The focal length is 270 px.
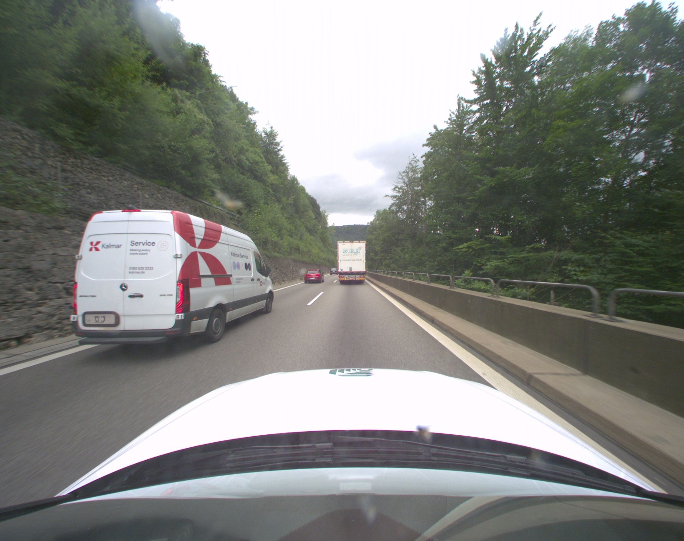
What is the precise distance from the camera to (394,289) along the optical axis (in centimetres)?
1631

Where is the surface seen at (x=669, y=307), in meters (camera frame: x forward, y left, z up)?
(8.16, -10.24, -1.13)

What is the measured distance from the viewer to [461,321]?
6515 mm

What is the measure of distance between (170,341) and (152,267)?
114 centimetres

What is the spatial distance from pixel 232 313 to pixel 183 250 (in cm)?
218

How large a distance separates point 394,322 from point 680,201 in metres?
10.7

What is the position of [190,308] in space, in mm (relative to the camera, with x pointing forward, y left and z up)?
(4753, 2639, -651)

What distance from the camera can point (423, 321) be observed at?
7358 mm

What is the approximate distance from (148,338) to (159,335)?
0.17m

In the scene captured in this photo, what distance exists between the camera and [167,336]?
4.13 metres

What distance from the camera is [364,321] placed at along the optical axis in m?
7.60

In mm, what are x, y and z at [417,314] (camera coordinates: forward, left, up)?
(8490, -2425, -1394)

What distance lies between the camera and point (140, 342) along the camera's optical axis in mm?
3754

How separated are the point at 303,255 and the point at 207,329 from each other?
35750 millimetres

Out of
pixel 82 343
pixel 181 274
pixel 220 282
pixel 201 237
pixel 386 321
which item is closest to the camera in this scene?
pixel 82 343

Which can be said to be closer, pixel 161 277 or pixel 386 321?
pixel 161 277

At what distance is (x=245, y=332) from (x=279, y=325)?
3.11 feet

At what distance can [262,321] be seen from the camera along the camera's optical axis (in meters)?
7.75

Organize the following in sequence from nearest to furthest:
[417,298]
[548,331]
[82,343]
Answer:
[82,343]
[548,331]
[417,298]

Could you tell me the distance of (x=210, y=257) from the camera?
5.50m

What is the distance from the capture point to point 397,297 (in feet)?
42.8

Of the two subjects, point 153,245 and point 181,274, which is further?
point 181,274

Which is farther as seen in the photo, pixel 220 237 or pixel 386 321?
pixel 386 321
